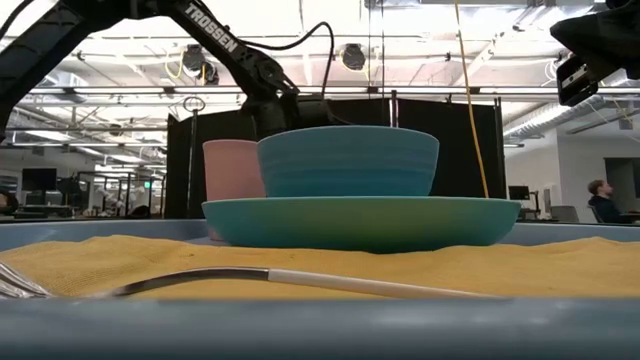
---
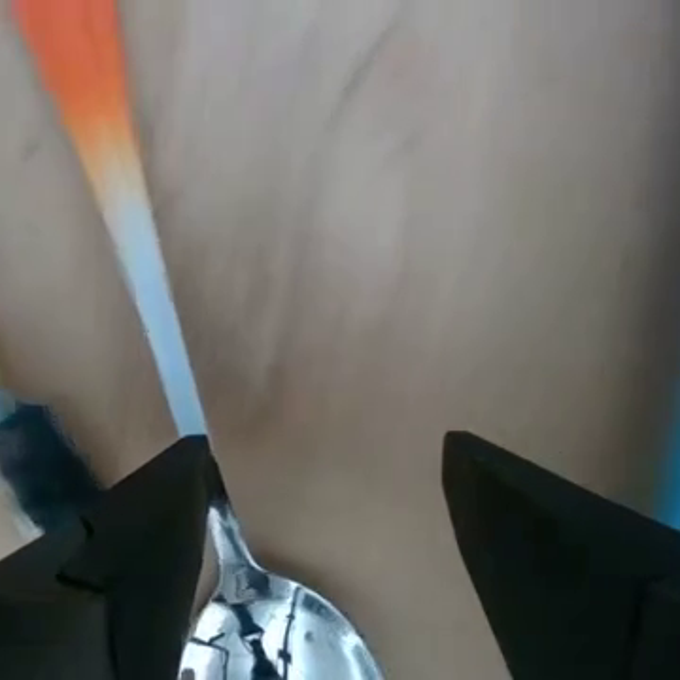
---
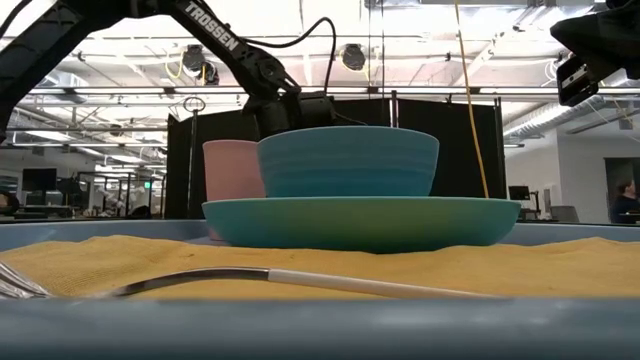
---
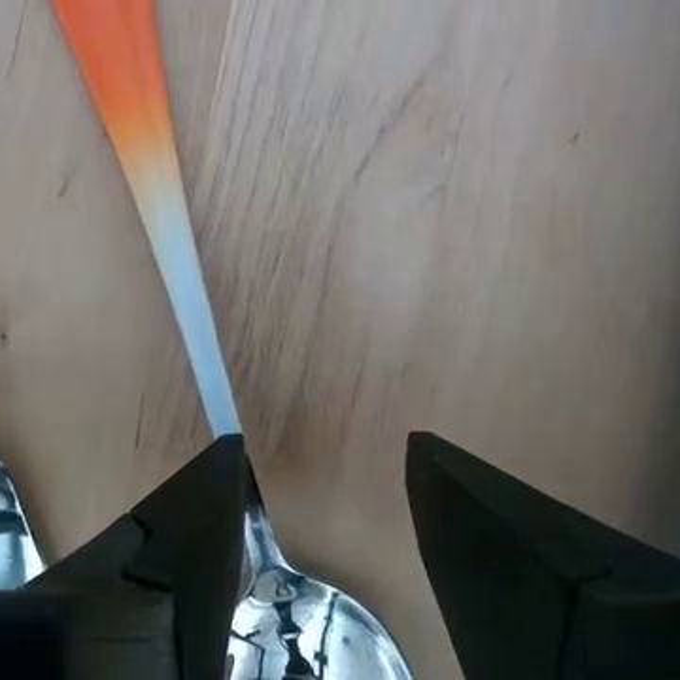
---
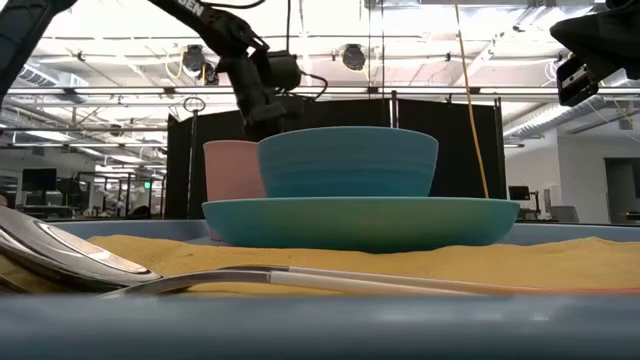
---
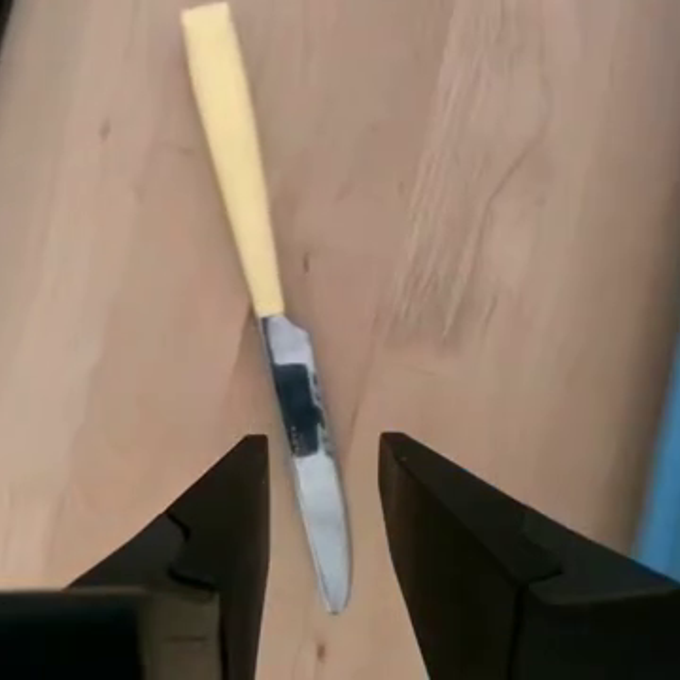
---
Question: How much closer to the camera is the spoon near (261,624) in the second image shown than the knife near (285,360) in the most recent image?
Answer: 10.3 cm.

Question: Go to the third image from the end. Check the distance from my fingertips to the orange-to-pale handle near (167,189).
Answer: 5.3 cm.

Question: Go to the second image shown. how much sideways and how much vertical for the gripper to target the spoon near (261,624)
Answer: Left: 1.0 cm and down: 3.0 cm.

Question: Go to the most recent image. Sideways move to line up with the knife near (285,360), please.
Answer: Left: 0.2 cm.

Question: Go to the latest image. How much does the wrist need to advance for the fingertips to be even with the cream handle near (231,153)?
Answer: 12.8 cm.

